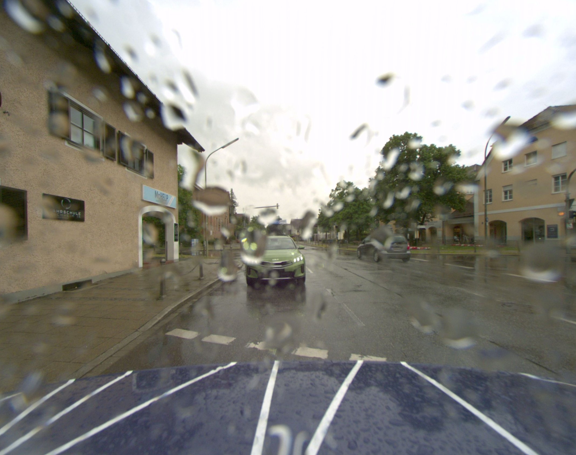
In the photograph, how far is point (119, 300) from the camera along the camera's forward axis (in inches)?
229

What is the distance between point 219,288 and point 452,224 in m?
38.6

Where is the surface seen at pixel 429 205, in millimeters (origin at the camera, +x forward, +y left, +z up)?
(26550, -14777, 2256)

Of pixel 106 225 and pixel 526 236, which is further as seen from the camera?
pixel 526 236

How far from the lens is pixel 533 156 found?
83.3 ft

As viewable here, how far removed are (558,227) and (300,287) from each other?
28.3m

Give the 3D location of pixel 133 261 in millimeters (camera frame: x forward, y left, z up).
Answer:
(9177, 5963, -1326)

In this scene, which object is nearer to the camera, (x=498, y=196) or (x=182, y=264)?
(x=182, y=264)

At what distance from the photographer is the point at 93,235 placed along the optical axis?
7300 millimetres

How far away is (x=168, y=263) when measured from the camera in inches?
490

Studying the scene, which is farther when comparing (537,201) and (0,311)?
(537,201)

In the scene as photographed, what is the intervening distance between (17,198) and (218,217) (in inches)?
2078

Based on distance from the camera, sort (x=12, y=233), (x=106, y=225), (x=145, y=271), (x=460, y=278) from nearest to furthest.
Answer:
(x=12, y=233)
(x=106, y=225)
(x=460, y=278)
(x=145, y=271)

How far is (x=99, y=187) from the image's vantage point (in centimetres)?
761

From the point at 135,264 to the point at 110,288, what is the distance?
2266 mm

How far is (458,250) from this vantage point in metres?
23.1

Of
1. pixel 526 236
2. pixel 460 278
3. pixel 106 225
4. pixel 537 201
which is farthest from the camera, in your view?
pixel 526 236

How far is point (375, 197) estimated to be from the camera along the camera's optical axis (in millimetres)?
30745

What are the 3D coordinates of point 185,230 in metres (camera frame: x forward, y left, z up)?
(38.97, 16.52, -0.57)

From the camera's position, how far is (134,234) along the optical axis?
9.31 metres

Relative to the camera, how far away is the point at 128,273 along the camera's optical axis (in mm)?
8840

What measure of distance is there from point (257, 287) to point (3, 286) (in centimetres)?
578

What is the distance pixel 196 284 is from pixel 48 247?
12.7 ft
